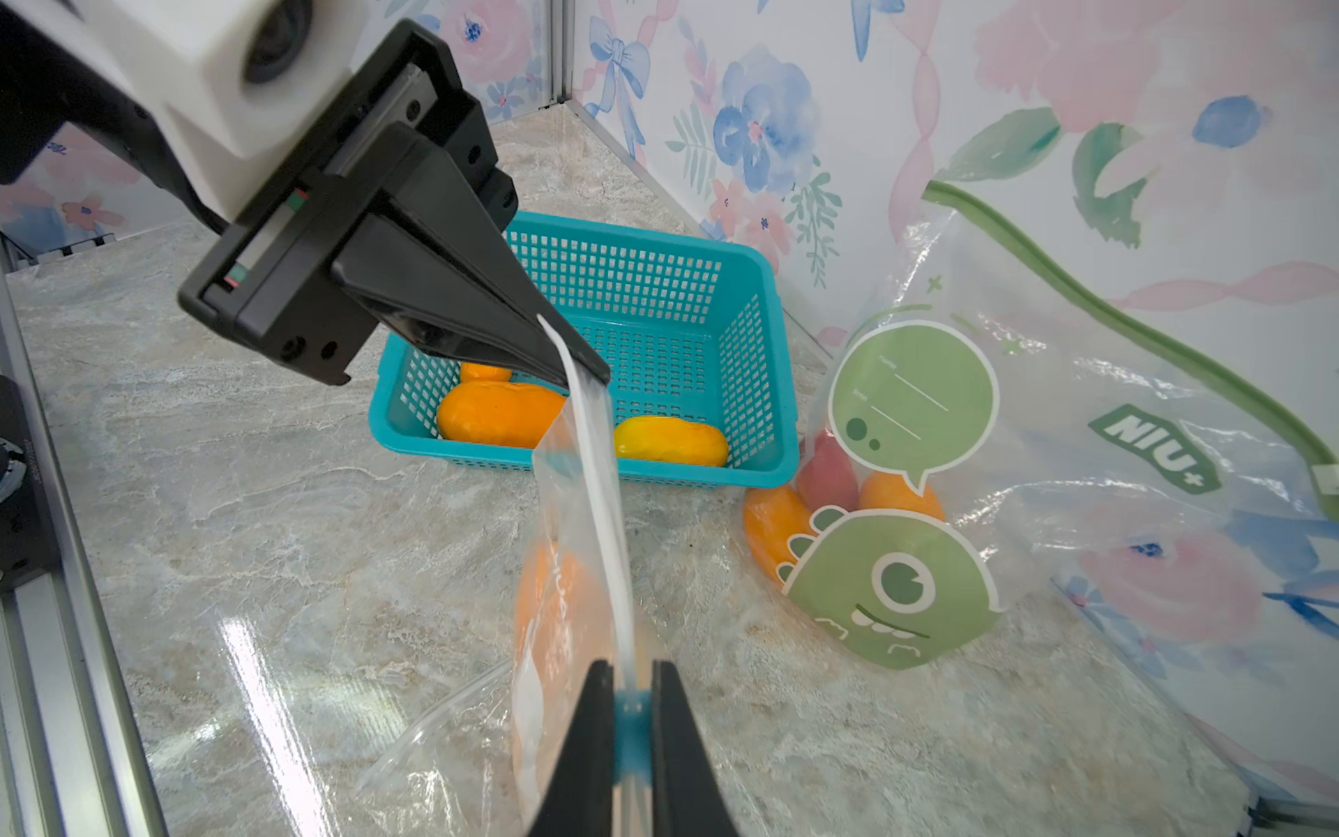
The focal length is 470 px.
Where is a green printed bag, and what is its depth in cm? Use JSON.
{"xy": [912, 404], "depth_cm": 34.3}
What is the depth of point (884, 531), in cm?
37.7
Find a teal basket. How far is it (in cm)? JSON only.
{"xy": [637, 238], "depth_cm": 50.1}
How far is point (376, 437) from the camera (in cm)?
35.5
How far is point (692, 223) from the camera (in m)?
0.688
